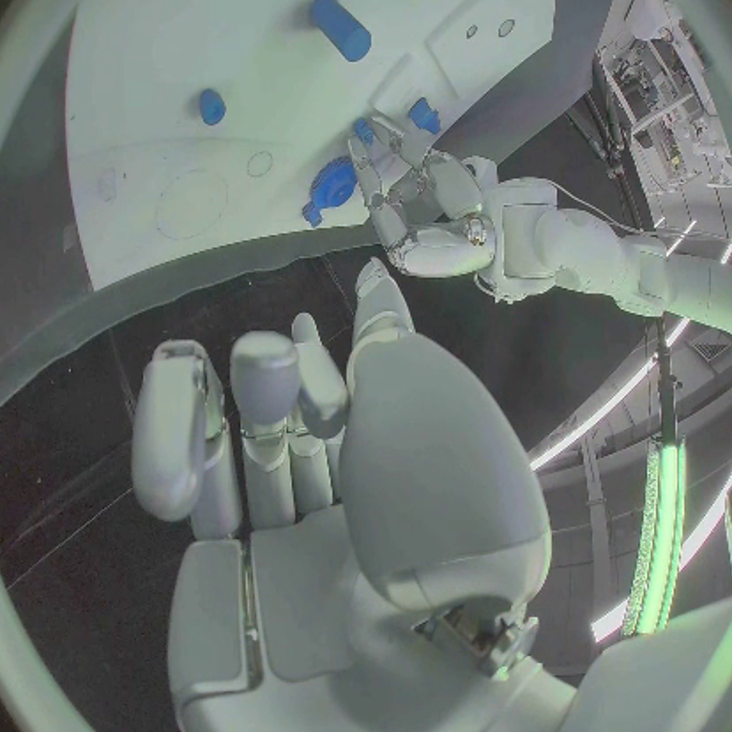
Depth of the spot at pixel [557, 497] from the viewer?
Options: 222 centimeters | 108 centimeters | 26 centimeters | 53 centimeters
=> 222 centimeters
Give the depth of the spot at pixel [322, 183] relative to the camera.
Options: 39 centimeters | 22 centimeters
=> 22 centimeters
What distance is there between the spot at pixel [557, 497] and the spot at pixel [184, 179]?
Options: 588 centimeters | 359 centimeters | 962 centimeters | 1575 centimeters
=> 359 centimeters
